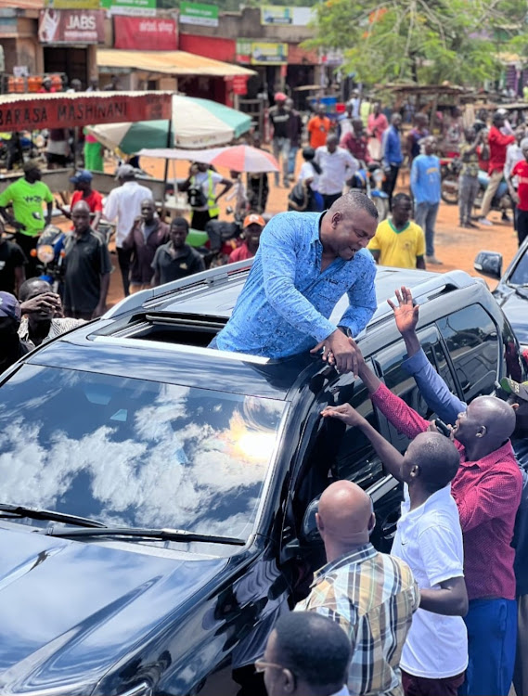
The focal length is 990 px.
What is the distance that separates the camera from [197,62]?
37.3 metres

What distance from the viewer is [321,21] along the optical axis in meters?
35.7

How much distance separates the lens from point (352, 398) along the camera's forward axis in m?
4.21

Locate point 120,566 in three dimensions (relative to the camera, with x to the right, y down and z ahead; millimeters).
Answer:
(-498, 757, 3426)

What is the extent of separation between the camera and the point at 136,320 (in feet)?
16.6

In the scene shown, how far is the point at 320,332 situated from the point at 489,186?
1620 centimetres

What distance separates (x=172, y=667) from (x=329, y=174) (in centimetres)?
1360

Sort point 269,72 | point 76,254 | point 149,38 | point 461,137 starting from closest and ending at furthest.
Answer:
point 76,254 < point 461,137 < point 149,38 < point 269,72

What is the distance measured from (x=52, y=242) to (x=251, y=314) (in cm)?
800

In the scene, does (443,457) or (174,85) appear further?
(174,85)

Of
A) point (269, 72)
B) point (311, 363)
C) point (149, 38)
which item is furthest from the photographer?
point (269, 72)

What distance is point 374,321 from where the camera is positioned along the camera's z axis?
4.80m

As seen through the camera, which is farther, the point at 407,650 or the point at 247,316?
the point at 247,316

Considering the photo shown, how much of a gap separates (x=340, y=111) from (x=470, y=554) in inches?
1284

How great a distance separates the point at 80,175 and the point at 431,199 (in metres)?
5.14

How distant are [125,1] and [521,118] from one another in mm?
15872

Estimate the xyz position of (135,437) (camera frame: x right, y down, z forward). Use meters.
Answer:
(-0.52, 0.36, 3.96)

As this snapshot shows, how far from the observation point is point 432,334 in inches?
200

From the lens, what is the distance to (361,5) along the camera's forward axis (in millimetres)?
34781

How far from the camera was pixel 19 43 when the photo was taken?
28.4 metres

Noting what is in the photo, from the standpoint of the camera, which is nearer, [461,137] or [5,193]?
[5,193]

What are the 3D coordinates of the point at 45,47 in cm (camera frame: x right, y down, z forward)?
(-705, -966, 3183)

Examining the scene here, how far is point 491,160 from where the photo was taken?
62.5 ft
